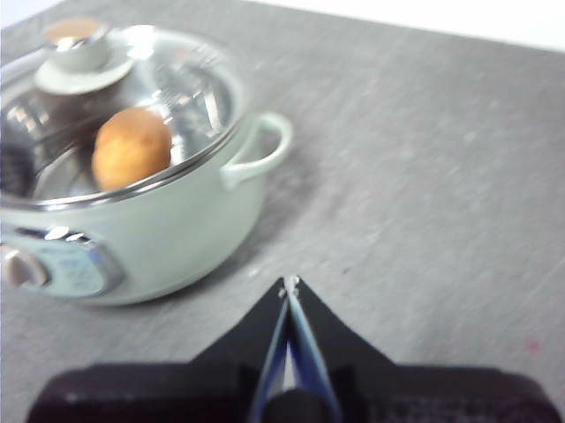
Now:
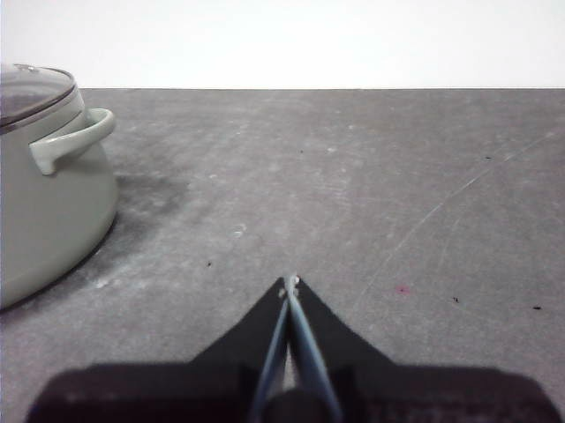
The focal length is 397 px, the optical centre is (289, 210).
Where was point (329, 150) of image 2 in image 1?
[468, 137]
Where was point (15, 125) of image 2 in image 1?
[211, 154]
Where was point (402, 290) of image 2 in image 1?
[533, 346]
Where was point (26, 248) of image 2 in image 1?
[205, 251]
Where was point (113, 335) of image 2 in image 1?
hidden
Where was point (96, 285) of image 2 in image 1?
[248, 273]
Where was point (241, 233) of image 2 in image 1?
[375, 237]
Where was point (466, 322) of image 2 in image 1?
out of view
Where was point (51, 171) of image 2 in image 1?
[232, 190]
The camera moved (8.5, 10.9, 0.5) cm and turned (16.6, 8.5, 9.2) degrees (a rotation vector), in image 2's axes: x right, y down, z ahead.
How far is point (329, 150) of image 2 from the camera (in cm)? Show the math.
In image 1: (468, 137)
Lens distortion: small
Corrected for the turn = (468, 137) rotated by (-16.6, -8.5, -9.2) degrees = (395, 232)
Shift in y = 232 − 150 = 82 px
Pixels from centre = 232 − 210 = 22 px
Depth = (focal length × move down − pixels from centre × move ahead) ÷ shift = (397 × 10.9 − 22 × 0.5) ÷ 82 = (4327.3 − 11) ÷ 82 = 4316.3 ÷ 82 = 52.6 cm
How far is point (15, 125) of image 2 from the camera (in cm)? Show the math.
In image 1: (211, 154)
Lens distortion: small
Corrected for the turn = (211, 154) rotated by (-16.6, -8.5, -9.2) degrees = (148, 289)
Shift in y = 289 − 125 = 164 px
Pixels from centre = 289 − 210 = 79 px
Depth = (focal length × move down − pixels from centre × move ahead) ÷ shift = (397 × 10.9 − 79 × 0.5) ÷ 164 = (4327.3 − 39.5) ÷ 164 = 4287.8 ÷ 164 = 26.1 cm
